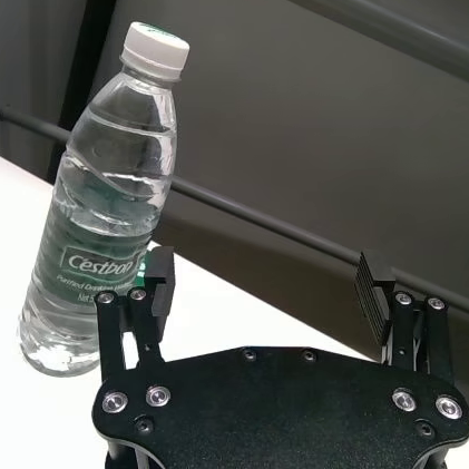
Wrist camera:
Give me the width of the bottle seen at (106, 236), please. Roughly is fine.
6 centimeters.
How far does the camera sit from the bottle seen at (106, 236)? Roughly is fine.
23 centimeters.
